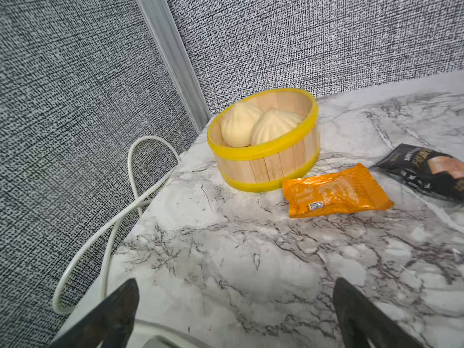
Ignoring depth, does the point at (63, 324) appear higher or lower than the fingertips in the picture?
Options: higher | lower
lower
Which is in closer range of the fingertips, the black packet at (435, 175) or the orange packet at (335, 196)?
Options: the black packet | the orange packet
the orange packet
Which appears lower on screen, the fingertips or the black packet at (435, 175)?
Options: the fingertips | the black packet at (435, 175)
the fingertips
